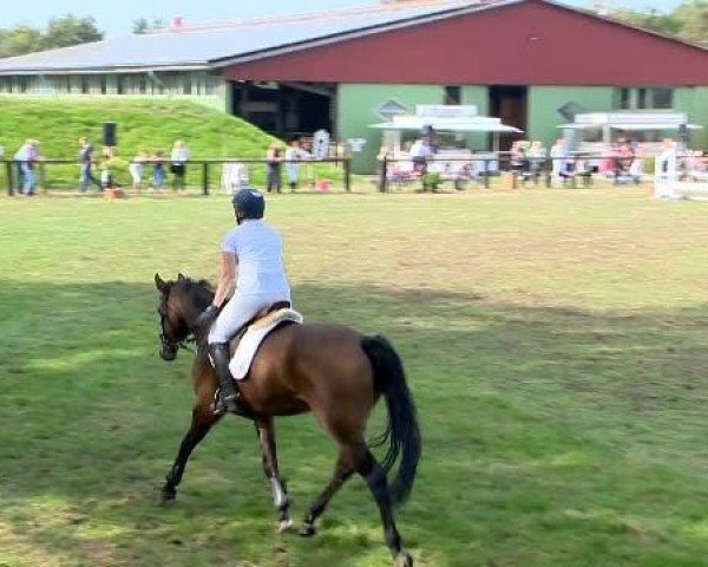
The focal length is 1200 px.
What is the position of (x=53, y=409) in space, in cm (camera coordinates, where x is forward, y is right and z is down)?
(886, -223, 93)

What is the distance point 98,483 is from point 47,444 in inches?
40.4

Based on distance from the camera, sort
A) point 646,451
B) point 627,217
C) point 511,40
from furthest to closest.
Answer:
1. point 511,40
2. point 627,217
3. point 646,451

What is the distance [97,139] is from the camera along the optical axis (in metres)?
39.1

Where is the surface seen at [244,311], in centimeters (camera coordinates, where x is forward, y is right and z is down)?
(627, -57, 15)

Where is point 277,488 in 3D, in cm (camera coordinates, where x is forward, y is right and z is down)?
(642, -41, 110)

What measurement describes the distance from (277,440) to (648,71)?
1828 inches

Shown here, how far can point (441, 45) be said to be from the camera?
47438 mm

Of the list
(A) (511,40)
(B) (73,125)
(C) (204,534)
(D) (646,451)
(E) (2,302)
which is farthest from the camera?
(A) (511,40)

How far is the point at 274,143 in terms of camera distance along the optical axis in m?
40.2

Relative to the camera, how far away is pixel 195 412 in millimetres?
6637

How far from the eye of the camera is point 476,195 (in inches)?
1276

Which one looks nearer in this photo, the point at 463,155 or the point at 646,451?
the point at 646,451

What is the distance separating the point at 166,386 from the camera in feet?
31.9

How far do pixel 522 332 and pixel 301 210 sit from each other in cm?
1488

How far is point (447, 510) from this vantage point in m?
6.59

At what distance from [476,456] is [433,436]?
54cm

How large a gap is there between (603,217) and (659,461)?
18.3 metres

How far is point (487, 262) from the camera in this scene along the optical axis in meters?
17.8

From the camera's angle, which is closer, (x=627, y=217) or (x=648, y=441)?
(x=648, y=441)

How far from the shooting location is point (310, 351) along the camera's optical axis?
5805 mm

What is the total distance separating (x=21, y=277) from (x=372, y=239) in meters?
6.96

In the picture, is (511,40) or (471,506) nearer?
(471,506)
